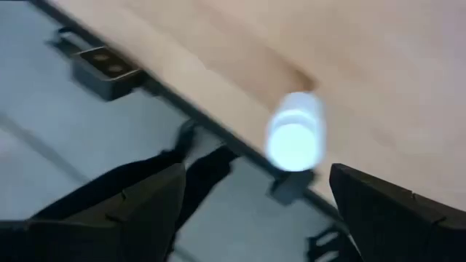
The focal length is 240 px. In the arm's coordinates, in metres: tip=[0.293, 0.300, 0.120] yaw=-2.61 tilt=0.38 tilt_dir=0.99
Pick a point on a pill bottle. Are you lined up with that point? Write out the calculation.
Pill bottle: pixel (295, 132)
Spot straight below the gripper: (278, 120)
Error right in the picture ≈ 0.012 m
Error up in the picture ≈ -0.003 m
Picture right, in the arm's axes = (cos(yaw), sin(yaw)) = (cos(-2.61), sin(-2.61)) = (-0.862, -0.507)
Picture up, in the arm's axes = (-sin(yaw), cos(yaw)) = (0.507, -0.862)
Move = error right * picture right + error up * picture up = 0.012 * (-0.862, -0.507) + (-0.003) * (0.507, -0.862) = (-0.012, -0.003) m
Target = tip + move = (0.293, 0.300) + (-0.012, -0.003) = (0.281, 0.297) m
Length of the move = sqrt((-0.012)^2 + (-0.003)^2) = 0.012 m
Lined up (within 0.02 m)? 0.012 < 0.02, so yes
